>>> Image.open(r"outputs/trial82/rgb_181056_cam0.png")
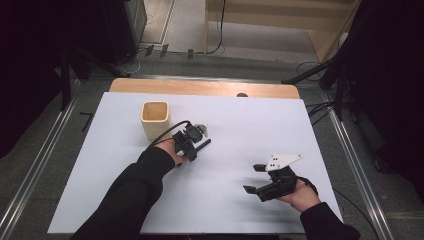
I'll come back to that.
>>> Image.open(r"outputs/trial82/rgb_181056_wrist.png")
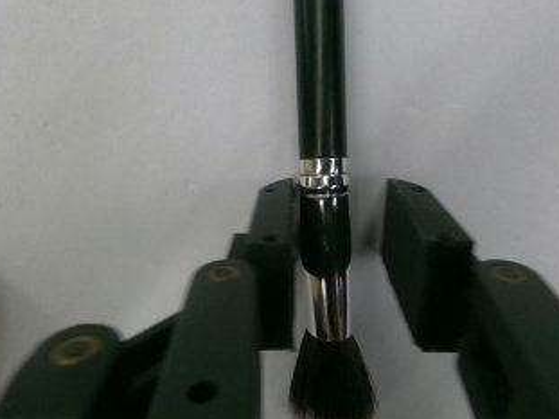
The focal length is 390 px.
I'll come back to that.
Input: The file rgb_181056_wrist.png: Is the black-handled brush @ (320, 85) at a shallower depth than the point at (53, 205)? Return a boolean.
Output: true
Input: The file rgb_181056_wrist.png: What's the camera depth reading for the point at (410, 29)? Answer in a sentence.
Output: It's roughly 9.8 centimeters from the lens.
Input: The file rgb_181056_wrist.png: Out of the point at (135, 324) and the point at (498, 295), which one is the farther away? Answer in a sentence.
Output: I think the point at (135, 324).
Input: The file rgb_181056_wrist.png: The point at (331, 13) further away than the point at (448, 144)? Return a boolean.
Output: false
